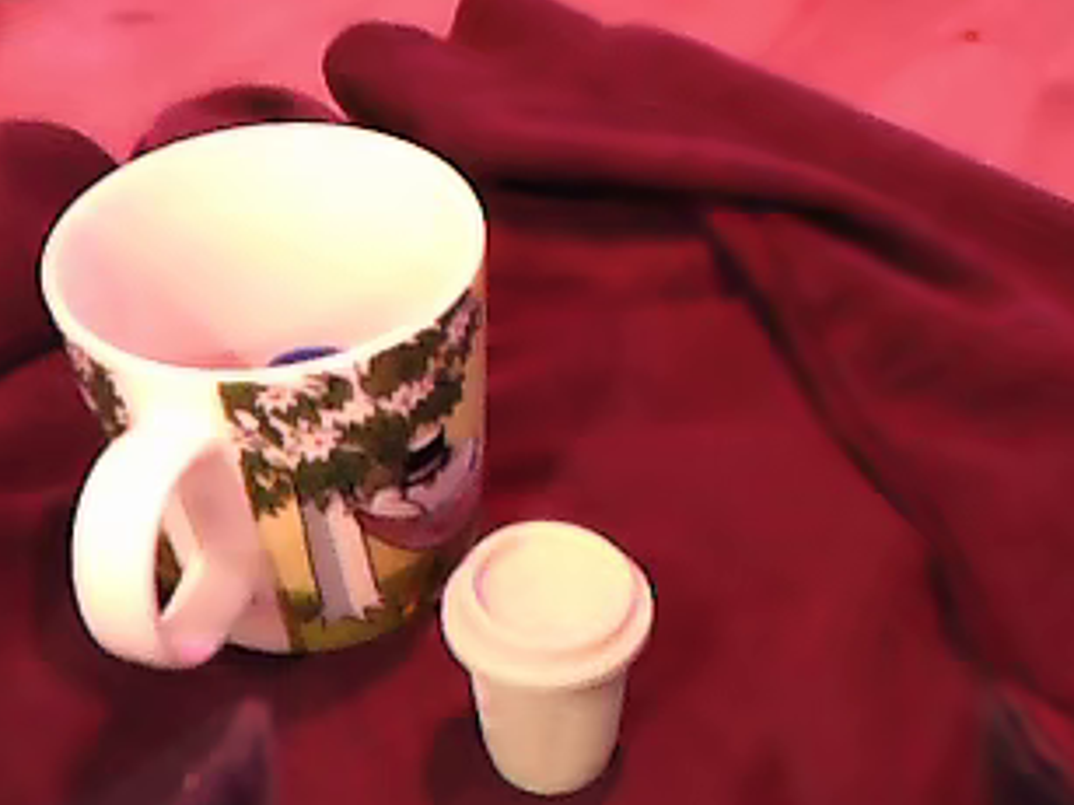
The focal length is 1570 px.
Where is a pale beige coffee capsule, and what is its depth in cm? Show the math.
Pixel: (550, 610)
Edge pixels: (499, 767), (572, 526)
Span in pixels = sqrt((572 - 499)**2 + (767 - 526)**2) = 252 px
Actual span ~ 4.6 cm
Distance from the camera = focal length * actual span / span in pixels = 1570 * 4.6 / 252 = 28.7 cm
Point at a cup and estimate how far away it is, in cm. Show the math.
Pixel: (260, 292)
Edge pixels: (250, 128), (302, 647)
Span in pixels = sqrt((302 - 250)**2 + (647 - 128)**2) = 522 px
Actual span ~ 10.7 cm
Distance from the camera = focal length * actual span / span in pixels = 1570 * 10.7 / 522 = 32.2 cm
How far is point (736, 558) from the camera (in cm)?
33.4
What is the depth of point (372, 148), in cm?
32.5
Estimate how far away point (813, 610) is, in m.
0.321
